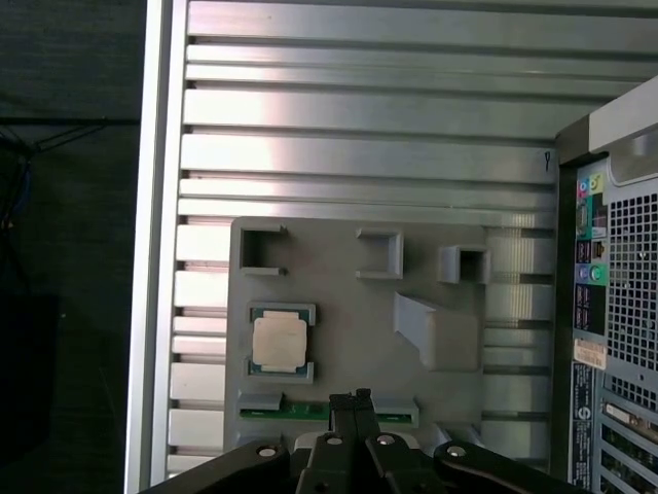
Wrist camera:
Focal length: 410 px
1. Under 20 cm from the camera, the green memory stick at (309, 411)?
no
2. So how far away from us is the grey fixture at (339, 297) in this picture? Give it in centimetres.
The grey fixture at (339, 297) sits about 34.5 cm away.
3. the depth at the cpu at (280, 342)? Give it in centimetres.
The camera is 33.0 cm from the cpu at (280, 342).
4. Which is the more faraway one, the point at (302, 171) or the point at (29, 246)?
Farther: the point at (29, 246)
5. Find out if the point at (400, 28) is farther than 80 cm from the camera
no
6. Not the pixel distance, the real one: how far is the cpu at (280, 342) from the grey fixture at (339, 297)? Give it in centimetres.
Somewhere around 6.1 cm.
